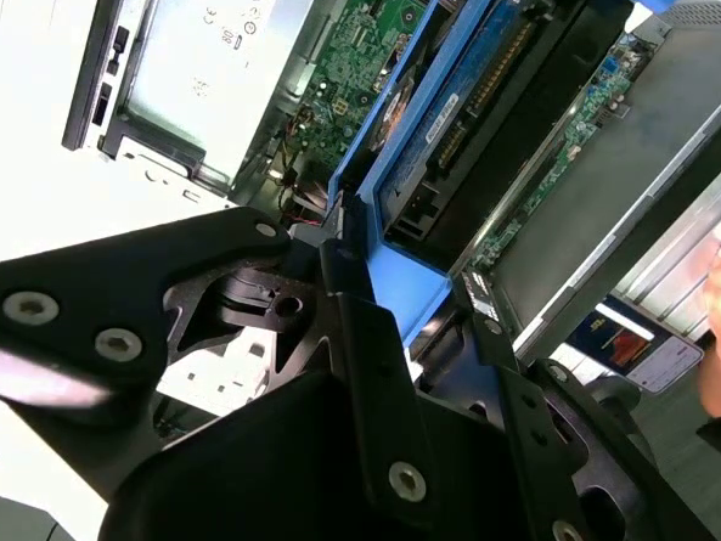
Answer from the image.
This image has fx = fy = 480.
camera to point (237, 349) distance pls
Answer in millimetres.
564
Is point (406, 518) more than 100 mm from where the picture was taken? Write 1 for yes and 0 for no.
0
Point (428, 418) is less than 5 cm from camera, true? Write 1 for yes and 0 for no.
0
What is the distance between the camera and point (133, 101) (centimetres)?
29.1
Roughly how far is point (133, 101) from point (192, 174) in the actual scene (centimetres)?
5.5
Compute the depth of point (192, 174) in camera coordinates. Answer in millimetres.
302
